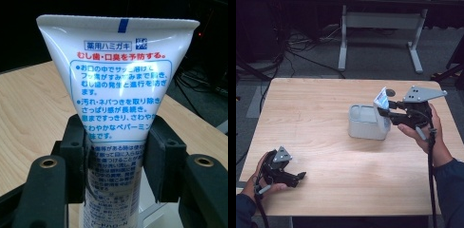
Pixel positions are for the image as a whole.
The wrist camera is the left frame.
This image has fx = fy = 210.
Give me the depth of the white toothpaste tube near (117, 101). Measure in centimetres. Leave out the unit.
8.1

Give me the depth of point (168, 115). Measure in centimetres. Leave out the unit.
48.7

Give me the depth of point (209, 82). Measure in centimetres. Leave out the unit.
207.9

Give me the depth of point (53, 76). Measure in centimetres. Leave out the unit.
52.7

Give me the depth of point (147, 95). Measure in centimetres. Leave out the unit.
8.3

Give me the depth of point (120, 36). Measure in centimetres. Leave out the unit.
7.5

